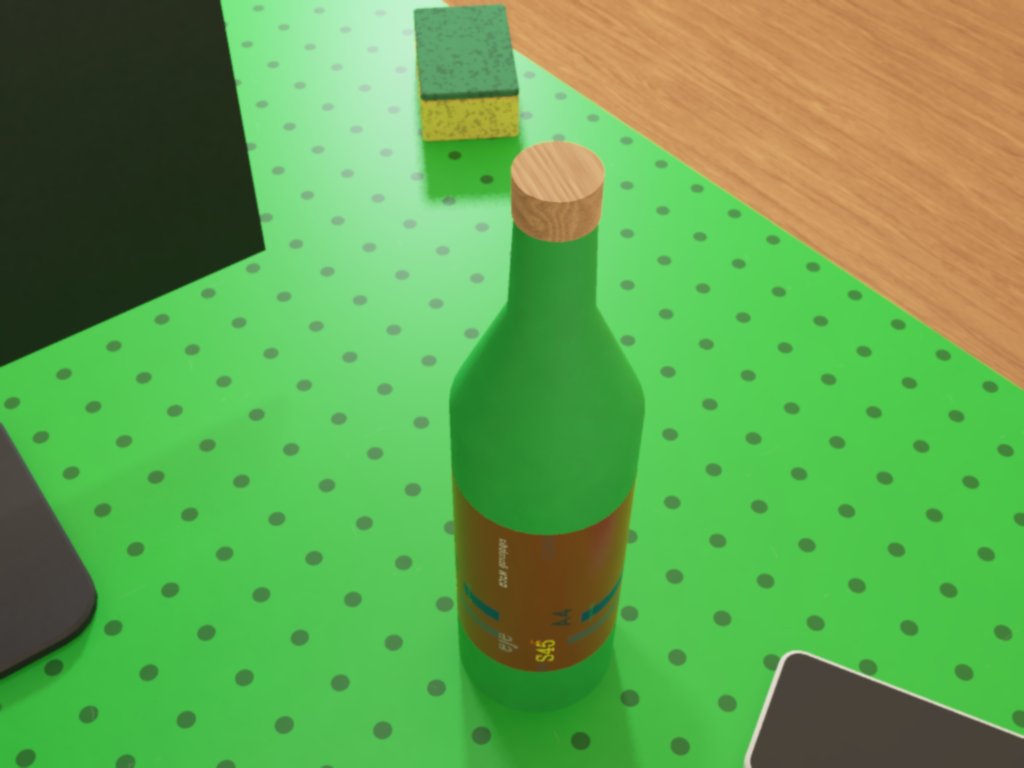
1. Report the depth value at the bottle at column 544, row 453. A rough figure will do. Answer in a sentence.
The estimated depth of the bottle at column 544, row 453 from the camera is 19 in.
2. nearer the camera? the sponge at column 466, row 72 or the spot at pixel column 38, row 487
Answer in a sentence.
When the sponge at column 466, row 72 and the spot at pixel column 38, row 487 are compared by distance to the camera, the closer is the spot at pixel column 38, row 487.
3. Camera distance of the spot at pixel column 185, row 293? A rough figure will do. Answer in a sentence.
The spot at pixel column 185, row 293 sits 32 in from the camera.
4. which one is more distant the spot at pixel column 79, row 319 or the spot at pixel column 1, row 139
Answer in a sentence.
Of the spot at pixel column 79, row 319 and the spot at pixel column 1, row 139, the more remote from the camera is the spot at pixel column 79, row 319.
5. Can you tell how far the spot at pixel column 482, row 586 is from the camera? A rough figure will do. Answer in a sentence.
The distance from the camera to the spot at pixel column 482, row 586 comes out to 22 in.
